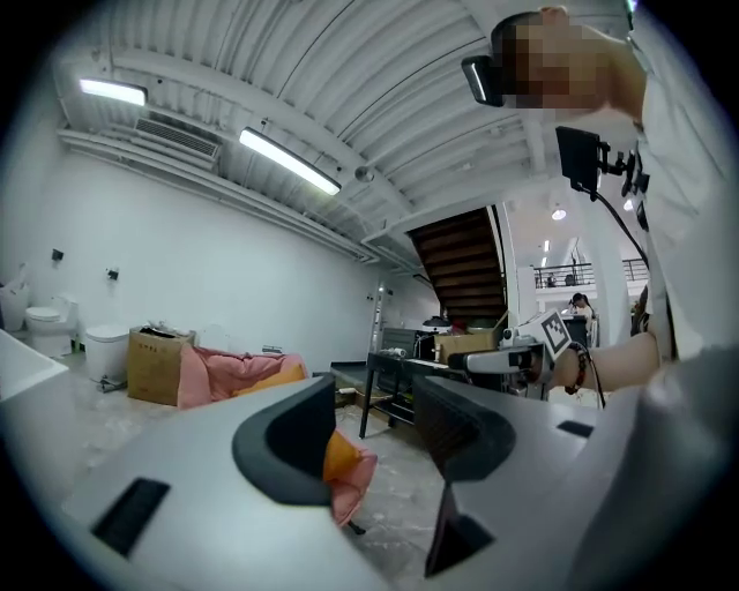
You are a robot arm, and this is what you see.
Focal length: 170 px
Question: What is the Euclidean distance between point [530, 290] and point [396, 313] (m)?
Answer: That's roughly 3.049 m.

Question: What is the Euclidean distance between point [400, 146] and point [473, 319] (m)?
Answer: That's roughly 3.304 m.

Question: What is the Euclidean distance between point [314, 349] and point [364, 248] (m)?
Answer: That's roughly 2.037 m.

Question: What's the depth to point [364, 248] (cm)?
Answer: That's 323.4 cm.

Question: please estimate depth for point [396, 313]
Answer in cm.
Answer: Depth: 451.5 cm.

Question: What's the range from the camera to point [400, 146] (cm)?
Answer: I'd say 138.5 cm.

